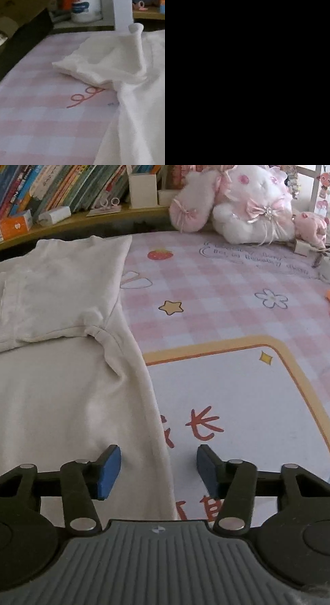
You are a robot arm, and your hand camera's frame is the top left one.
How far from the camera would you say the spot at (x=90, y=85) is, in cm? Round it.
Somewhere near 32 cm.
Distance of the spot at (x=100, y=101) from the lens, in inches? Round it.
It's roughly 11 in from the lens.
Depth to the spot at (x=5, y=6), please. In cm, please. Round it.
It's about 40 cm away.
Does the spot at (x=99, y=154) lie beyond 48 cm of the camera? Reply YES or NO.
NO.
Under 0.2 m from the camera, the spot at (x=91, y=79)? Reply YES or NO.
NO.
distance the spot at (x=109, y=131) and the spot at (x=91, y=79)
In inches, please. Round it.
approx 4 in
